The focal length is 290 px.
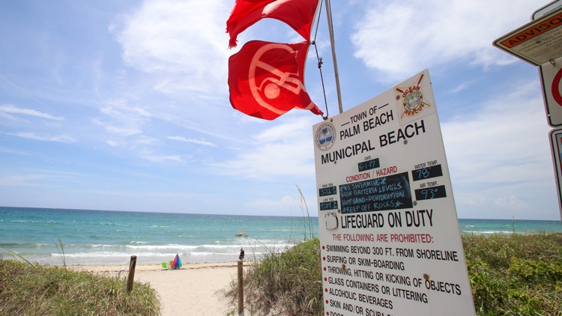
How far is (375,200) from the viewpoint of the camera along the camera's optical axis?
2121 mm

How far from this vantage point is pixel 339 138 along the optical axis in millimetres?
2533

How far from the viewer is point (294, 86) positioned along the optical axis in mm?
3344

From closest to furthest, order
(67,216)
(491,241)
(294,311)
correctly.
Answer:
(294,311) < (491,241) < (67,216)

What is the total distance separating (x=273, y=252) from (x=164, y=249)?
1951cm

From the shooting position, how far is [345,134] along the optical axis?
2.48 meters

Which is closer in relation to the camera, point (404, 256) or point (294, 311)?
point (404, 256)

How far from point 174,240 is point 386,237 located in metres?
31.1

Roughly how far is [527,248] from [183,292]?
8.69 m

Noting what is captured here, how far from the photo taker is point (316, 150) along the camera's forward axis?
2.77 m

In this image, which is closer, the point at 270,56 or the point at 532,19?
the point at 532,19

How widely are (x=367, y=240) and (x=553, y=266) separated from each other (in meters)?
4.51

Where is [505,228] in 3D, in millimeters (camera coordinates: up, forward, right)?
(-14468, 58906, 46344)

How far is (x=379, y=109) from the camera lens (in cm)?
220

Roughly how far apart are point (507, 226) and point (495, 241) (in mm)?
77604

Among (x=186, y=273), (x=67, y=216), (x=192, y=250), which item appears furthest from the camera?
(x=67, y=216)

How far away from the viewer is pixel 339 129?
2.55 meters

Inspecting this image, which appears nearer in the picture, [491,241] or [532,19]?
[532,19]

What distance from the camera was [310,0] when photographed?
10.5 feet

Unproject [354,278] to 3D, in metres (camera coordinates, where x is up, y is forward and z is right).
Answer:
(-0.94, 2.21, 0.57)

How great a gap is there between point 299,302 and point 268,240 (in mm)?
26660

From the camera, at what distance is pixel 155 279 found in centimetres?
988

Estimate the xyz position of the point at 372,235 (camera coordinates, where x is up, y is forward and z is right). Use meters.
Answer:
(-0.58, 2.12, 0.68)
